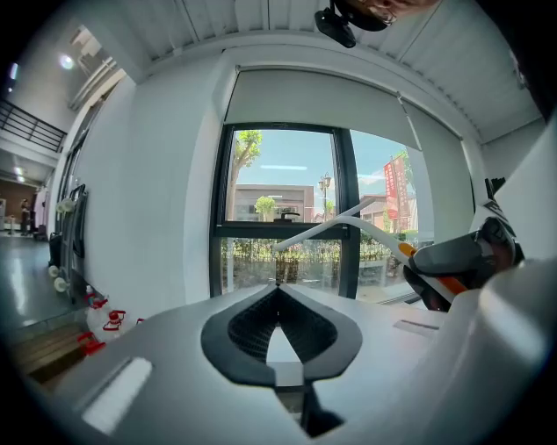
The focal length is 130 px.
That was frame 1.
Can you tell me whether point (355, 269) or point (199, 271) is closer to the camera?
point (199, 271)
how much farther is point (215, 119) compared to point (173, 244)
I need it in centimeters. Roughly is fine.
16
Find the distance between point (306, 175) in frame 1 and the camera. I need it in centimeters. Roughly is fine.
85
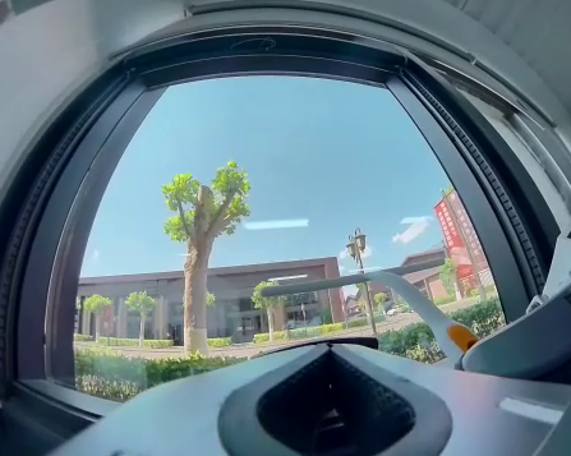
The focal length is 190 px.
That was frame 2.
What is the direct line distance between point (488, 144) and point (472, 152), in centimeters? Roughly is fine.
4
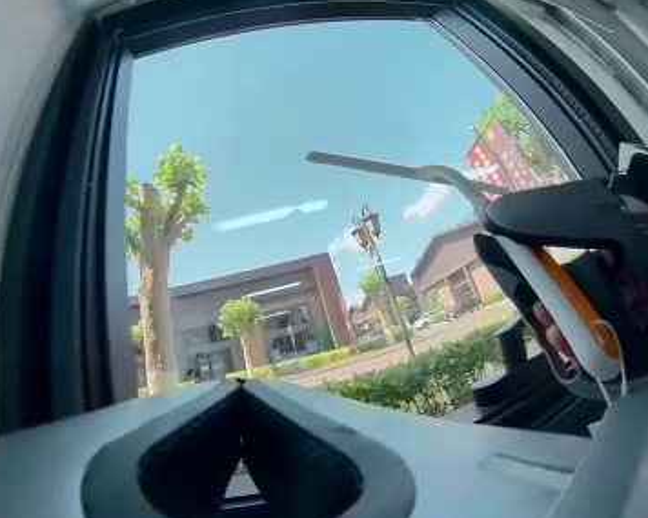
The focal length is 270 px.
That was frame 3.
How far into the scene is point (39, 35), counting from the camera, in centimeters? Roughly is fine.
17
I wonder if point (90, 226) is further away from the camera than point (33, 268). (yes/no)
yes
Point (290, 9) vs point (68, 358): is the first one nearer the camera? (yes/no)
no
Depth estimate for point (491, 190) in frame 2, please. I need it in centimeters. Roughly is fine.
21
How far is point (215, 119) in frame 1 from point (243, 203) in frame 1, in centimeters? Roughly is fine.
57
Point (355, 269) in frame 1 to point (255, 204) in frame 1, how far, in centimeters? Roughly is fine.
76
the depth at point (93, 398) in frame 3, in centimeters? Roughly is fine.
15
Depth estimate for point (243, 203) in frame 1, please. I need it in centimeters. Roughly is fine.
83
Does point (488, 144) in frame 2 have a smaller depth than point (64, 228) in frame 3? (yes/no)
no
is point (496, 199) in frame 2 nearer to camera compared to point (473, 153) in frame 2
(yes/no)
yes
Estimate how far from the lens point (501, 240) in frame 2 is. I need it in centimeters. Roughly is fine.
18
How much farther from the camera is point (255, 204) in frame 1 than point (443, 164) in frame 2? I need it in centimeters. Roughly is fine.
53
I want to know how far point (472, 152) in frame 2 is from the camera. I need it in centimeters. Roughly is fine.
24
